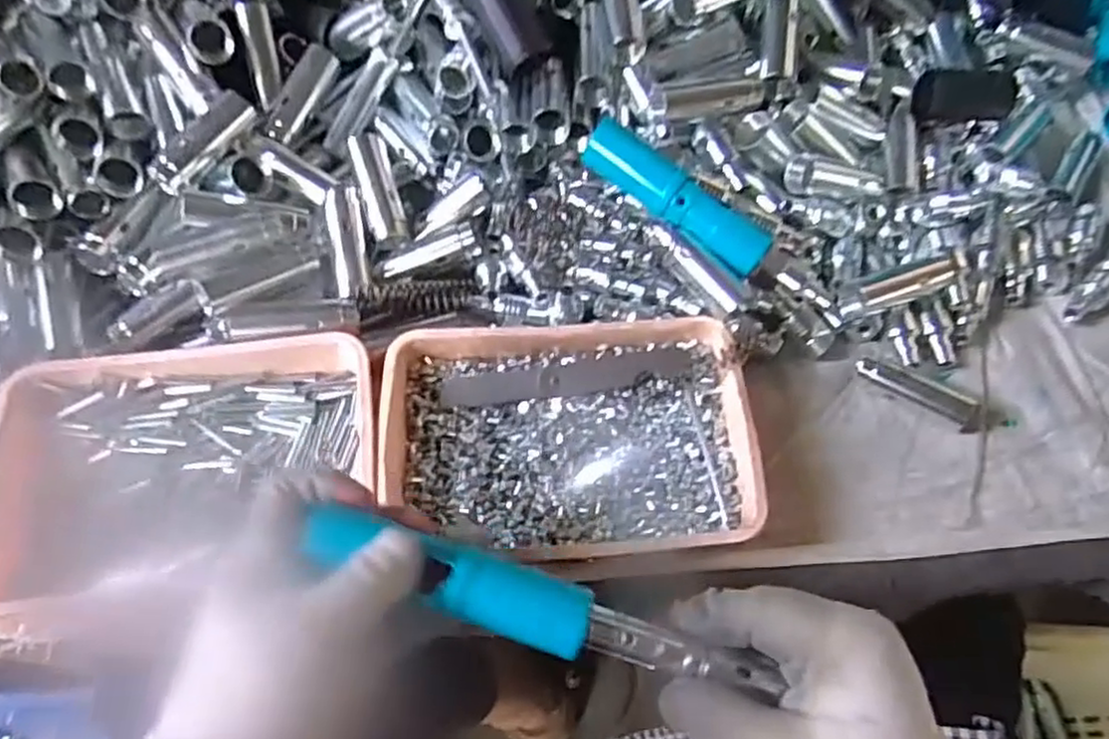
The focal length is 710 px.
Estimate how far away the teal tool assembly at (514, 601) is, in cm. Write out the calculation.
Edges: (305, 521), (778, 700)
Physical span ≈ 21.0 cm
Span in the image = √((778 − 305)² + (700 − 521)²) = 506 px
Distance from the camera = focal length × physical span / span in the image = 710 × 21.0 / 506 = 29.5 cm
